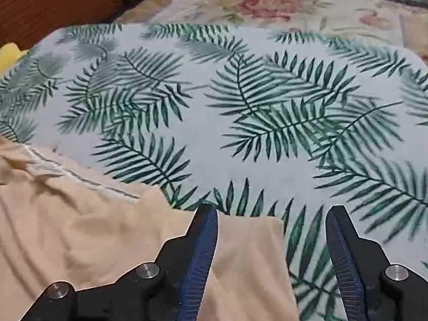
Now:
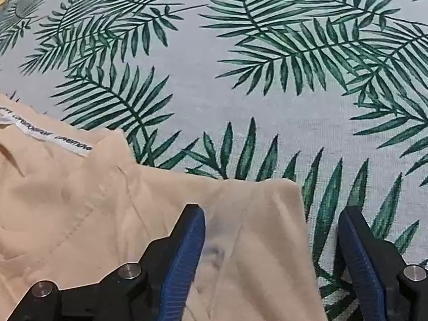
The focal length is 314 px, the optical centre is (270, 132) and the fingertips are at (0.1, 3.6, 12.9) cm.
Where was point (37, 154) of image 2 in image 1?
[92, 199]
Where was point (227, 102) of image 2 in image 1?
[229, 166]
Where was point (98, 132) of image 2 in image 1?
[138, 186]
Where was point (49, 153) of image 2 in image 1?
[102, 199]
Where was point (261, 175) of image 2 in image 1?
[253, 215]
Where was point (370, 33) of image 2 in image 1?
[333, 110]
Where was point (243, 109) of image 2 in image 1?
[240, 171]
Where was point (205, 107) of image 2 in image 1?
[213, 170]
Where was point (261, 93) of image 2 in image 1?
[252, 160]
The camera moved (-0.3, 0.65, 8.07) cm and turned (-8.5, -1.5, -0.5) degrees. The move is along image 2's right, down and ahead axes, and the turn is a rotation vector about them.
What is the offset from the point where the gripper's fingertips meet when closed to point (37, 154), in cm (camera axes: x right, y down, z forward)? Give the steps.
Match in image 1: (92, 199)
Lens distortion: too large to triangulate
Depth ≈ 13.5 cm
Right of the camera ≈ -12.7 cm
Down from the camera ≈ 1.2 cm
Offset = (right, down, depth) - fingertips = (-12.7, 1.2, 13.5) - (0.1, 3.6, 12.9) = (-12.8, -2.4, 0.6) cm
If I closed now, would that point be between the fingertips? no
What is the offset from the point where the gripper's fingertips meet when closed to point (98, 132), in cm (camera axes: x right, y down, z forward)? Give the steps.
Match in image 1: (138, 186)
Lens distortion: too large to triangulate
Depth ≈ 15.3 cm
Right of the camera ≈ -9.4 cm
Down from the camera ≈ 0.0 cm
Offset = (right, down, depth) - fingertips = (-9.4, 0.0, 15.3) - (0.1, 3.6, 12.9) = (-9.5, -3.6, 2.4) cm
If I closed now, would that point be between the fingertips? no
